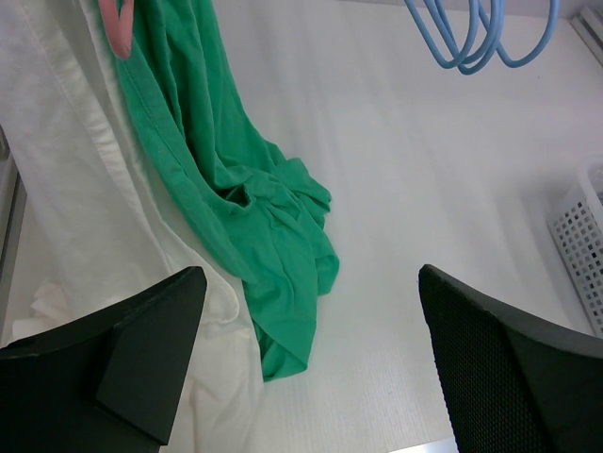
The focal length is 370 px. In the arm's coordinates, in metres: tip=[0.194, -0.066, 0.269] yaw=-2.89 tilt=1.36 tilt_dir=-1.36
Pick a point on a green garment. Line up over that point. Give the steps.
Green garment: pixel (252, 203)
Spot straight below the gripper: (263, 359)
Error right in the picture ≈ -0.024 m
Error up in the picture ≈ 0.118 m
Picture right, in the arm's axes = (cos(yaw), sin(yaw)) = (cos(-2.89), sin(-2.89)) = (-0.969, -0.249)
Picture up, in the arm's axes = (-sin(yaw), cos(yaw)) = (0.249, -0.969)
Move = error right · picture right + error up · picture up = -0.024 · (-0.969, -0.249) + 0.118 · (0.249, -0.969) = (0.053, -0.108) m
Goal = tip + move = (0.194, -0.066) + (0.053, -0.108) = (0.247, -0.174) m
Distance to move = √(0.053² + (-0.108)²) = 0.120 m
Already lined up (within 0.02 m)? 0.120 ≥ 0.02, so no
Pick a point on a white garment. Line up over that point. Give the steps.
White garment: pixel (118, 235)
Spot straight below the gripper: (263, 359)
Error right in the picture ≈ -0.104 m
Error up in the picture ≈ 0.048 m
Picture right, in the arm's axes = (cos(yaw), sin(yaw)) = (cos(-2.89), sin(-2.89)) = (-0.969, -0.249)
Picture up, in the arm's axes = (-sin(yaw), cos(yaw)) = (0.249, -0.969)
Move = error right · picture right + error up · picture up = -0.104 · (-0.969, -0.249) + 0.048 · (0.249, -0.969) = (0.113, -0.021) m
Goal = tip + move = (0.194, -0.066) + (0.113, -0.021) = (0.307, -0.087) m
Distance to move = √(0.113² + (-0.021)²) = 0.115 m
Already lined up (within 0.02 m)? 0.115 ≥ 0.02, so no
